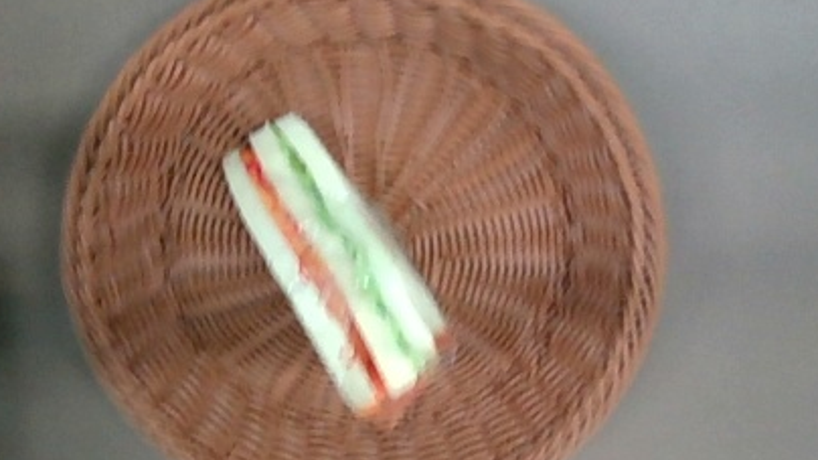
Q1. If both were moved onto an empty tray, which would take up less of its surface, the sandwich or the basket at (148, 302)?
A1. The sandwich.

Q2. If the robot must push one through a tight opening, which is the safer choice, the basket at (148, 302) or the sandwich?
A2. The sandwich.

